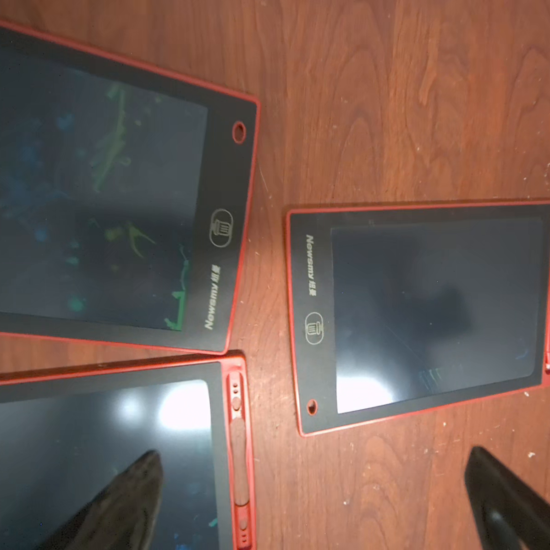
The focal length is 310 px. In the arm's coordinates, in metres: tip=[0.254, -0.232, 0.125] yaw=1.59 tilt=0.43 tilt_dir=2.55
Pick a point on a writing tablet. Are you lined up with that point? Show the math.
Writing tablet: at (1, 455)
Going straight down, the gripper lands at: (275, 344)
Offset right in the picture ~ -0.153 m
Offset up in the picture ~ -0.048 m
Picture right, in the arm's axes = (cos(yaw), sin(yaw)) = (cos(1.59), sin(1.59)) = (-0.019, 1.000)
Picture up, in the arm's axes = (-sin(yaw), cos(yaw)) = (-1.000, -0.019)
Move = offset right * picture right + offset up * picture up = -0.153 * (-0.019, 1.000) + (-0.048) * (-1.000, -0.019) = (0.051, -0.152) m
Goal = tip + move = (0.254, -0.232) + (0.051, -0.152) = (0.305, -0.384) m
Distance to move = sqrt(0.051**2 + (-0.152)**2) = 0.160 m
Lined up (within 0.02 m)? 0.160 >= 0.02, so no
